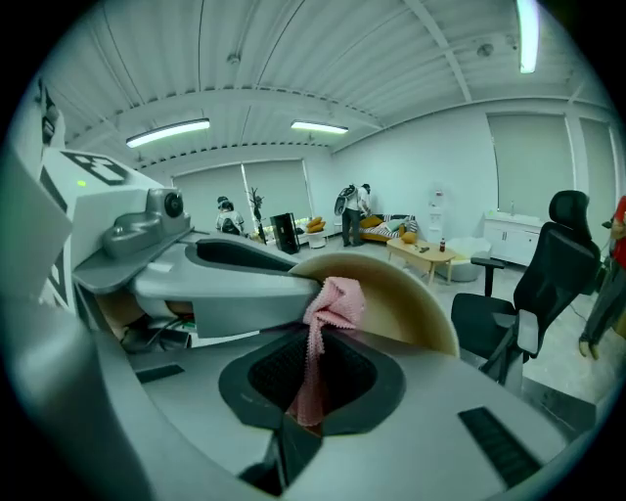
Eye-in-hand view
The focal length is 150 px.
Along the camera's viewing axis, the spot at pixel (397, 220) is 2.909 m out.
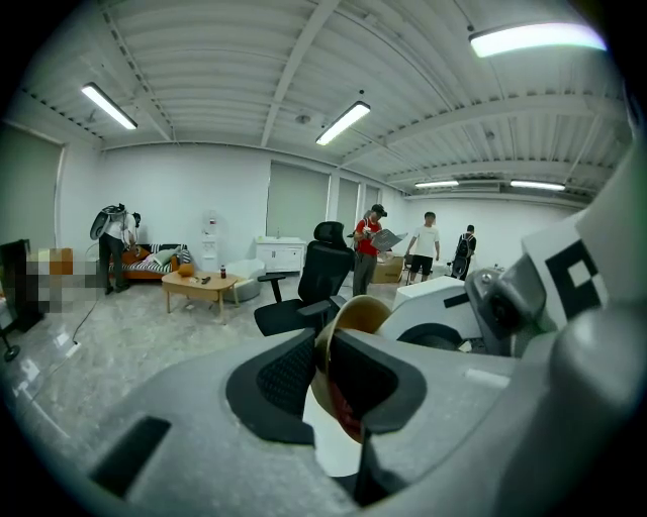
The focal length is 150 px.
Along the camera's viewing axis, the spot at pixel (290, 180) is 3.293 m out.
